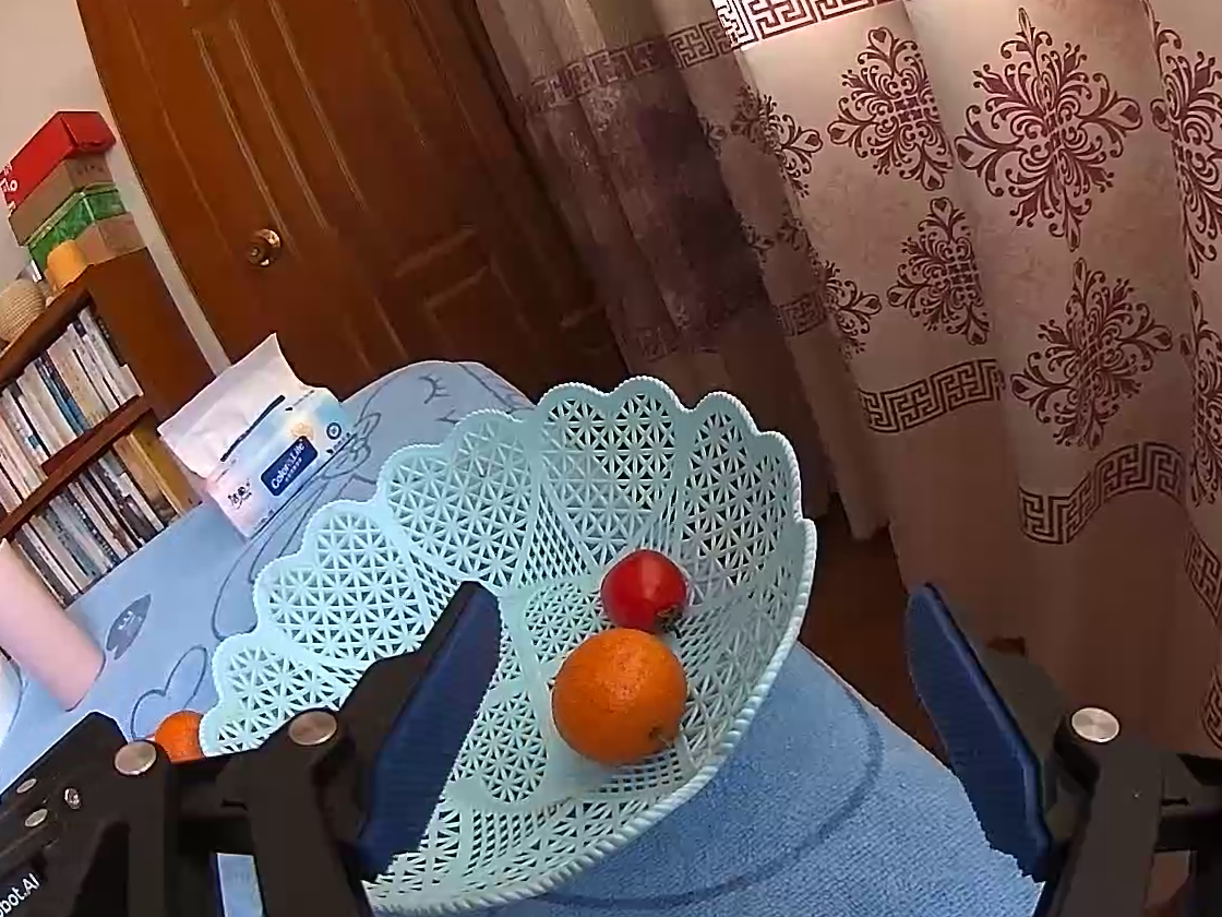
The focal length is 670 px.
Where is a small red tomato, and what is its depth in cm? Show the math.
Location: (641, 587)
Edge pixels: (601, 590), (686, 590)
Size in the image = 686 - 601 = 85 px
True size ~ 2.9 cm
Depth = focal length * true size / size in the image = 670 * 2.9 / 85 = 22.9 cm
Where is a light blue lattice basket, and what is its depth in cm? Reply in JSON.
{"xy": [526, 503], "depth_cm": 28.1}
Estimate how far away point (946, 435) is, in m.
0.663
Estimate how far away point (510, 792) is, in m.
0.181
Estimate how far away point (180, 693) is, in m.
0.271
